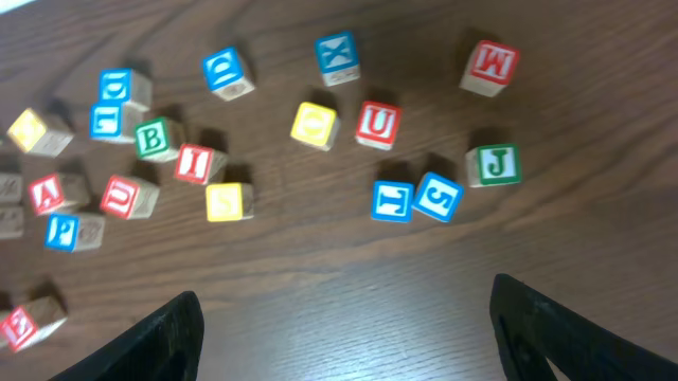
The blue-edged block located at (439, 192) is not as close as the yellow cube located at (316, 122) to which side edge of the photo, right or left? Answer: Left
Moving rightward in the image from the yellow cube located at (316, 122), is the gripper heading away from or toward the blue-edged block located at (439, 192)? Answer: Toward
Would the yellow cube located at (316, 122) have a smaller row number than the blue-edged block located at (439, 192) in an image array where row 0 is the top? Answer: Yes
